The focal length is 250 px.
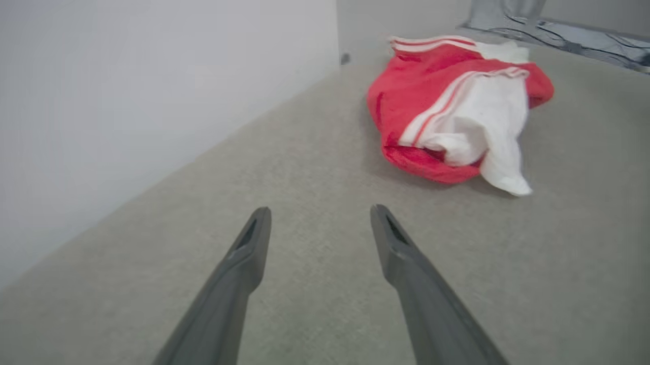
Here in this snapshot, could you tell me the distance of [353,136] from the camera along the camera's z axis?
30.2 cm

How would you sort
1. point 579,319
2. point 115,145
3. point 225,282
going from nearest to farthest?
point 225,282
point 579,319
point 115,145

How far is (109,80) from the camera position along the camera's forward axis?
1.104 ft

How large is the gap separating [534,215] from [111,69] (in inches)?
20.57

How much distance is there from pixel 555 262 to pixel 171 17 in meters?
0.523

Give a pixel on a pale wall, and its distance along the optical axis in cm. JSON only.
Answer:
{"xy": [127, 101], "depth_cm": 36.2}

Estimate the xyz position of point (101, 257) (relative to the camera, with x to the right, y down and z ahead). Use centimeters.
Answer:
(-22.0, 8.2, 23.9)

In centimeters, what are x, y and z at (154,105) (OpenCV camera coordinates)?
(-26.9, -11.2, 39.0)

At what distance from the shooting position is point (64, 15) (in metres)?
0.273

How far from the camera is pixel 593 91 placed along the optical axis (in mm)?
325

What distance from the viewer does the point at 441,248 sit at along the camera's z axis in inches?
7.73

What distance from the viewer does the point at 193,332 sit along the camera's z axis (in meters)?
0.055

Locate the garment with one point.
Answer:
[446, 101]

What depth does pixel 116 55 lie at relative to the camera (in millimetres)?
328

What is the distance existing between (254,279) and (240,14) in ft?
1.515

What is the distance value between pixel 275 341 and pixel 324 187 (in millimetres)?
136

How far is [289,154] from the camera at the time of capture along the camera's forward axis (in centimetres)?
29.7

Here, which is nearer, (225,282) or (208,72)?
(225,282)

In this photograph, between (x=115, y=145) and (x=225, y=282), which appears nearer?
(x=225, y=282)
